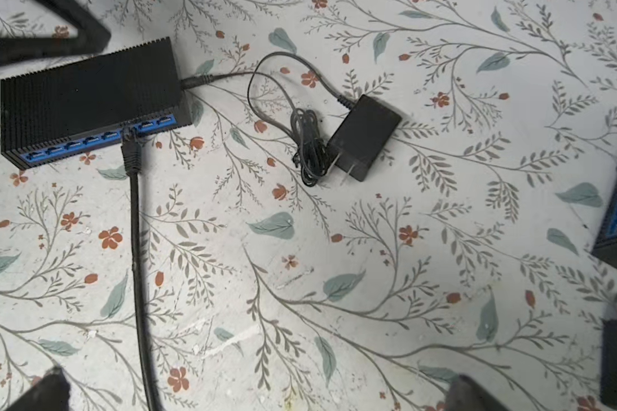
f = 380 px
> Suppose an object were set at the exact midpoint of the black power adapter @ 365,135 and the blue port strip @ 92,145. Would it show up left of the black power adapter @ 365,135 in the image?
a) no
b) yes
b
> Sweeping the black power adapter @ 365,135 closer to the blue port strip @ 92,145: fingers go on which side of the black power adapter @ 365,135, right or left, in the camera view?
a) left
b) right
b
